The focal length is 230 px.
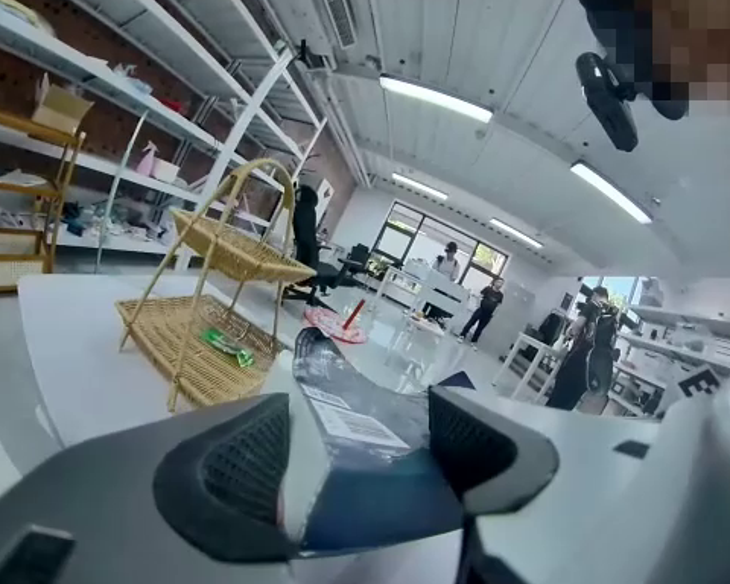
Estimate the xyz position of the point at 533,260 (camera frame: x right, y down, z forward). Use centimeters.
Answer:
(365.4, -61.9, 436.9)

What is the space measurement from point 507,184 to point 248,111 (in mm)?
3710

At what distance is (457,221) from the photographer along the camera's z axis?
443.2 centimetres

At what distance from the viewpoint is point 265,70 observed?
148.5 centimetres

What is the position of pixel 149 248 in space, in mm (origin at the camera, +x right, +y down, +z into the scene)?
(-1584, -292, 1283)

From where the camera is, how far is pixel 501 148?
8.030 ft

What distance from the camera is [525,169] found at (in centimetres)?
260.3

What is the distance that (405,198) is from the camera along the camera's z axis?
449.9 centimetres

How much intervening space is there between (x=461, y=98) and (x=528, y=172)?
1.654 m

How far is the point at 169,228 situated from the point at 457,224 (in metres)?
4.660

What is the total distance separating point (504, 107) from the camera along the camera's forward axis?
1774mm

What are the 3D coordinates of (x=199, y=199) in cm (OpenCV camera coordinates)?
(-123.6, -67.6, 140.2)

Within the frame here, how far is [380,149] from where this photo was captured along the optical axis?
3693 millimetres

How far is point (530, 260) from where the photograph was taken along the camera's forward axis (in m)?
4.384

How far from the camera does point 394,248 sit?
4.615 meters
